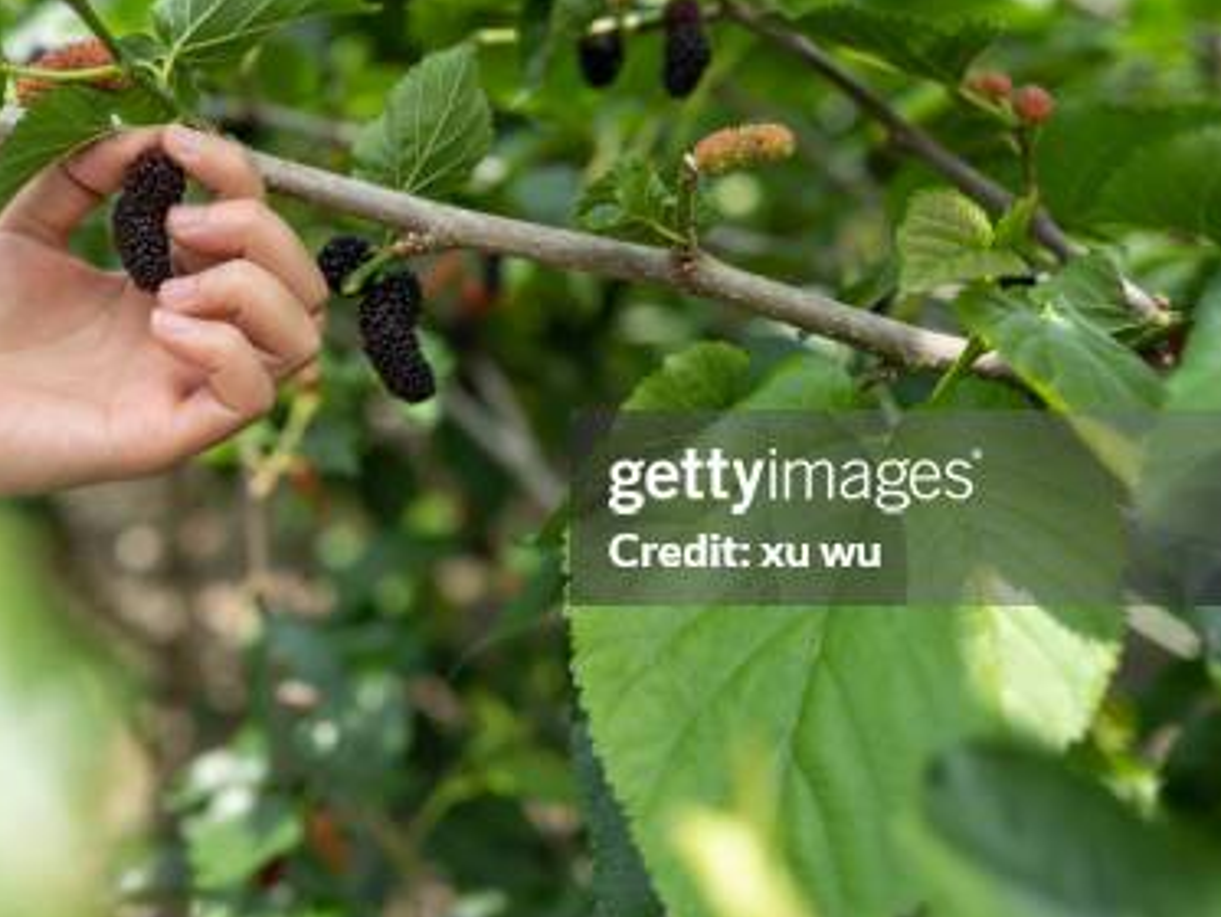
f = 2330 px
camera range to the mulberry at column 148, row 217: 46.0 cm
larger camera distance the mulberry cluster at column 384, row 319 or the spot at column 1157, row 450: the mulberry cluster at column 384, row 319
the spot at column 1065, row 597 distance from viewpoint: 41.6 cm
estimated 3D distance, the mulberry cluster at column 384, row 319 to the mulberry at column 148, row 217: 5.4 cm
camera range to the twig at column 499, row 237: 45.4 cm
the spot at column 1157, row 450 to the twig at column 499, row 237 straight line: 13.0 cm
